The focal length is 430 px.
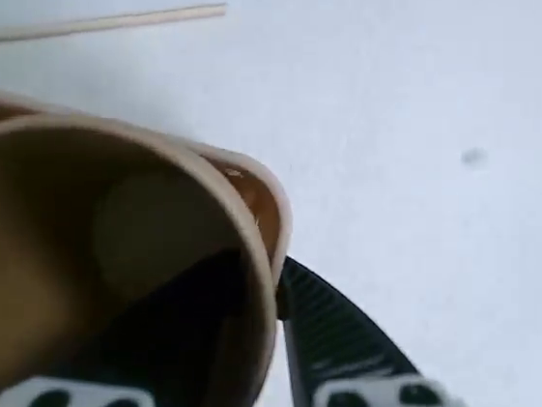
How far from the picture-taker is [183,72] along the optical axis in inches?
10.26

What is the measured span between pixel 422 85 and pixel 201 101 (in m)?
0.14

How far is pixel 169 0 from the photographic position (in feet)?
0.85

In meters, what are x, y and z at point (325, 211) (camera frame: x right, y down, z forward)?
(0.034, 0.005, 0.272)

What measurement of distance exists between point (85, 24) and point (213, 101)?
0.09 metres

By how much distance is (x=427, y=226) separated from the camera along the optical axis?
0.28 metres

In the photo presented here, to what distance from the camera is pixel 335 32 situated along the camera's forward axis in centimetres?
27.3

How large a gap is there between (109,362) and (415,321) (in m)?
0.23

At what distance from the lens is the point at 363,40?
0.28m

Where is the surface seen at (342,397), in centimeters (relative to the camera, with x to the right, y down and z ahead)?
(1.2, 3.4, 7.7)

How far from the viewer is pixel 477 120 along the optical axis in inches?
11.20

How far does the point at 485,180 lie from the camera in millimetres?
286

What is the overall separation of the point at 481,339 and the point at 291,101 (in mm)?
197

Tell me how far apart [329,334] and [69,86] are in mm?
224

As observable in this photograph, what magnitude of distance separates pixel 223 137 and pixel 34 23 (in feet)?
0.41

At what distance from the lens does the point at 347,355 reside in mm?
90

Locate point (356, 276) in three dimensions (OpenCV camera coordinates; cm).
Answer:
(5.4, 4.6, 27.5)

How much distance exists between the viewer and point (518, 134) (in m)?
0.29
